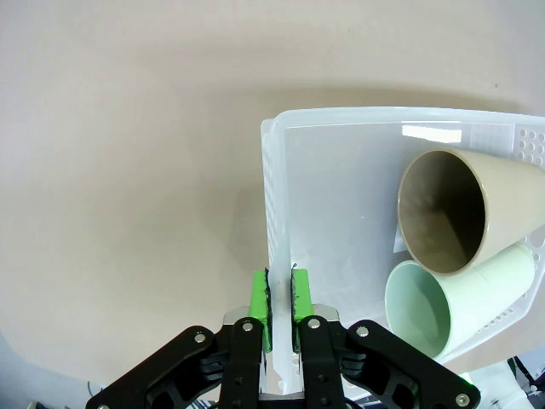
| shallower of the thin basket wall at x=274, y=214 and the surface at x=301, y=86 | thin basket wall at x=274, y=214 |
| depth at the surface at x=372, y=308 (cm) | 27.3 |
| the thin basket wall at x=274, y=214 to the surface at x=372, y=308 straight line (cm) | 17.5 |
